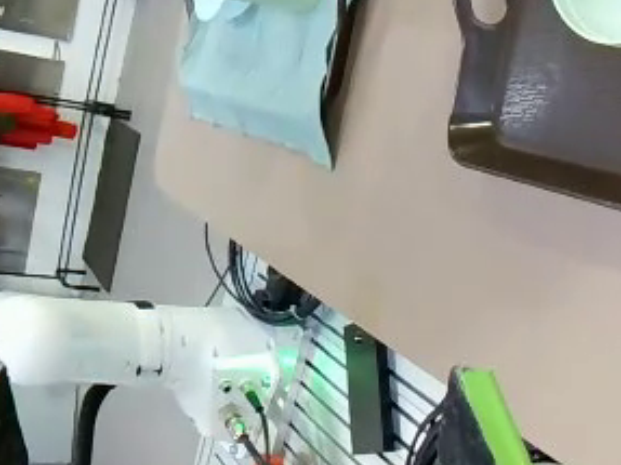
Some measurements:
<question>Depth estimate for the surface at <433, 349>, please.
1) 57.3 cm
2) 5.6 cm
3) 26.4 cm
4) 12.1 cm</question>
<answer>1</answer>
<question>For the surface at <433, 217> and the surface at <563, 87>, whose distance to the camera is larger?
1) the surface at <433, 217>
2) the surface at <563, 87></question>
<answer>1</answer>
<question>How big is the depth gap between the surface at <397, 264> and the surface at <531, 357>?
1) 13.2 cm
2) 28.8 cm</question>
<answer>1</answer>
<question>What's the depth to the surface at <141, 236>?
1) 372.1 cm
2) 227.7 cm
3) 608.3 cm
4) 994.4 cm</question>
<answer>1</answer>
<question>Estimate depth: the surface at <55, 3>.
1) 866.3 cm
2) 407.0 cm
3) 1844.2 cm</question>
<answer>2</answer>
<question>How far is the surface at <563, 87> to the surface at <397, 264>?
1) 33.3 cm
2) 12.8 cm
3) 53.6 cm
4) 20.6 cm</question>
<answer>4</answer>
